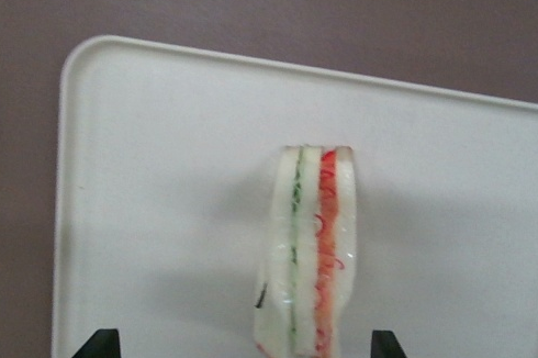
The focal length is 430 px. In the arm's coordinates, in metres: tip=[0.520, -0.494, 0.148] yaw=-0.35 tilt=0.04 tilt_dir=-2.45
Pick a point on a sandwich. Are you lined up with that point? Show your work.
Sandwich: pixel (310, 266)
Going straight down, the gripper lands at: (265, 239)
Gap right in the image ≈ 0.030 m
Gap up in the image ≈ -0.011 m
Image right, in the arm's axes = (cos(yaw), sin(yaw)) = (cos(-0.35), sin(-0.35)) = (0.939, -0.343)
Image up, in the arm's axes = (-sin(yaw), cos(yaw)) = (0.343, 0.939)
Move = gap right · image right + gap up · image up = 0.030 · (0.939, -0.343) + (-0.011) · (0.343, 0.939) = (0.024, -0.021) m
New position = tip + move = (0.520, -0.494) + (0.024, -0.021) = (0.544, -0.515) m
Distance to move = √(0.024² + (-0.021)²) = 0.032 m
Lined up (within 0.02 m)? 0.032 ≥ 0.02, so no
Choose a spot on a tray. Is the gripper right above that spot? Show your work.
Tray: pixel (146, 205)
Going straight down, the gripper lands at: (265, 239)
Gap right in the image ≈ -0.083 m
Gap up in the image ≈ 0.022 m
Image right, in the arm's axes = (cos(yaw), sin(yaw)) = (cos(-0.35), sin(-0.35)) = (0.939, -0.343)
Image up, in the arm's axes = (-sin(yaw), cos(yaw)) = (0.343, 0.939)
Move = gap right · image right + gap up · image up = -0.083 · (0.939, -0.343) + 0.022 · (0.343, 0.939) = (-0.070, 0.049) m
New position = tip + move = (0.520, -0.494) + (-0.070, 0.049) = (0.450, -0.445) m
Distance to move = √((-0.070)² + 0.049²) = 0.085 m
Lined up (within 0.02 m)? 0.085 ≥ 0.02, so no
